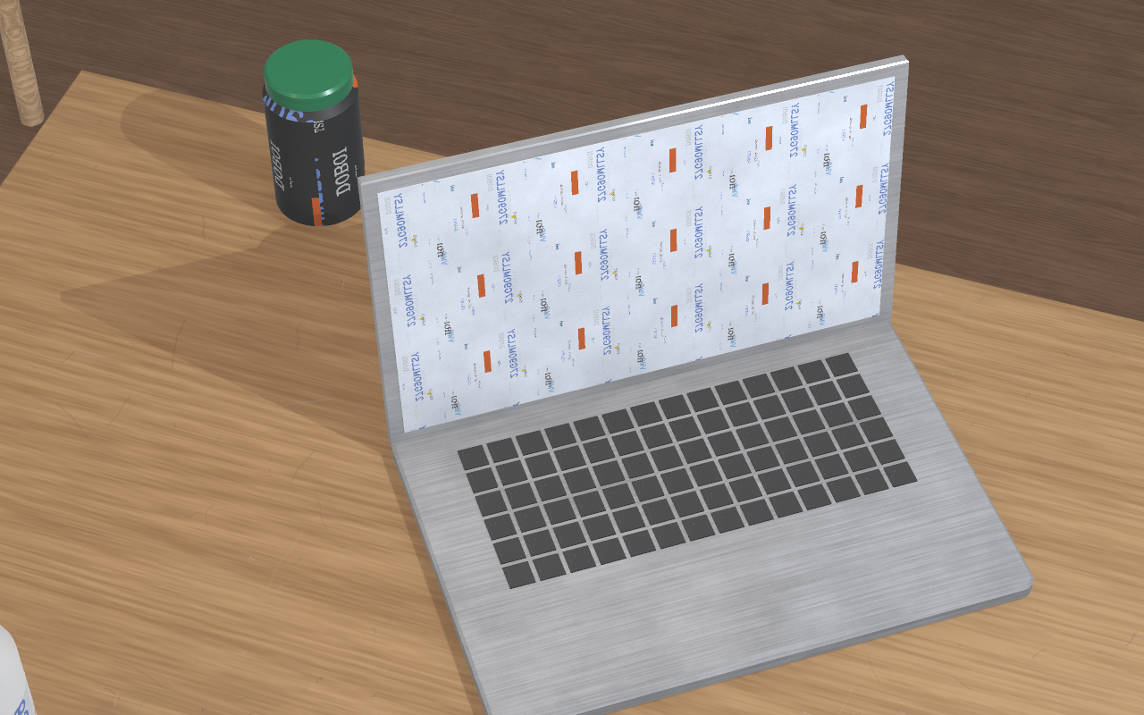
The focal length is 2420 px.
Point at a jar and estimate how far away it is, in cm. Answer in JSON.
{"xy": [314, 131], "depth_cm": 158.0}
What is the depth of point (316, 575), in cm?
145.8
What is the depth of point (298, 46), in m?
1.592
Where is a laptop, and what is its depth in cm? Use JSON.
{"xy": [672, 398], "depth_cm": 153.4}
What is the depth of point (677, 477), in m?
1.492
